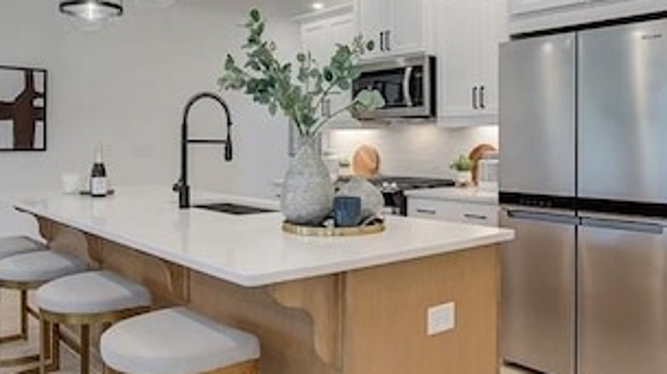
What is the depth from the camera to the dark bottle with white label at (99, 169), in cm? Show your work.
Edges: (96, 146), (101, 197)
Real size across the view ≈ 28.2 cm
Apparent size = √((101 - 96)² + (197 - 146)²) = 51 px
Focal length ≈ 640 px
Distance = focal length × real size / apparent size = 640 × 28.2 / 51 = 353.9 cm
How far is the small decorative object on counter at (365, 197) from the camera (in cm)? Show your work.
Edges: (338, 181), (381, 217)
Real size across the view ≈ 19.3 cm
Apparent size = √((381 - 338)² + (217 - 181)²) = 56 px
Distance = focal length × real size / apparent size = 640 × 19.3 / 56 = 220.6 cm
